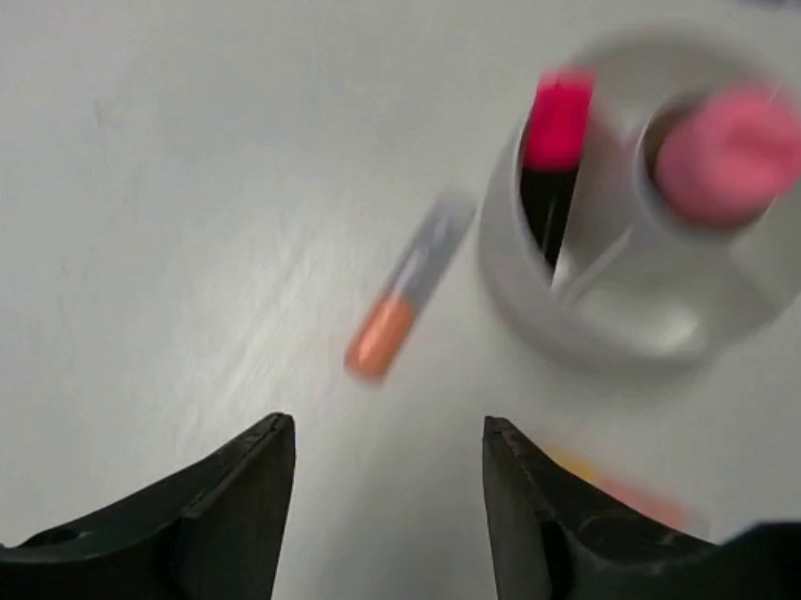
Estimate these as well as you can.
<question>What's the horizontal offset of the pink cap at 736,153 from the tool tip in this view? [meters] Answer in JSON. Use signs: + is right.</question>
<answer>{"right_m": 0.119}</answer>
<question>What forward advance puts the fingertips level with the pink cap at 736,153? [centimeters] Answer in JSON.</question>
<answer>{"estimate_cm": 10.7}</answer>
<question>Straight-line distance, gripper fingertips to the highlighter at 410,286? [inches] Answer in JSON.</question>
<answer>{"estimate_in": 8.2}</answer>
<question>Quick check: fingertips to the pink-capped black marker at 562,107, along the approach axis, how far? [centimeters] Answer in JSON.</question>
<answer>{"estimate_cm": 15.7}</answer>
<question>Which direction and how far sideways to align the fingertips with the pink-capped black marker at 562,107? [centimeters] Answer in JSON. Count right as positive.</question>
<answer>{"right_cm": 6.8}</answer>
